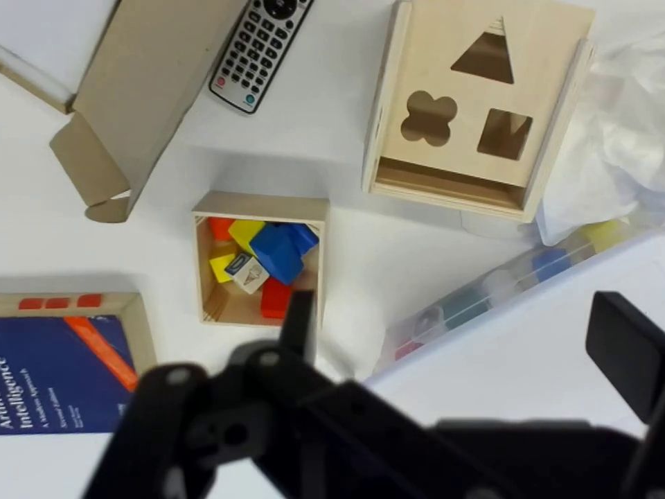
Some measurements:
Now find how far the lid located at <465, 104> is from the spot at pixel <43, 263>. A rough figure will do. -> Roughly 51cm.
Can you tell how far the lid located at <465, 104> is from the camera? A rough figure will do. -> Roughly 38cm.
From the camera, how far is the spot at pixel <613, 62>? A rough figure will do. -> Roughly 46cm.
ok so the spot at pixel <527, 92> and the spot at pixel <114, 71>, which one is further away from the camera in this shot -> The spot at pixel <114, 71>.
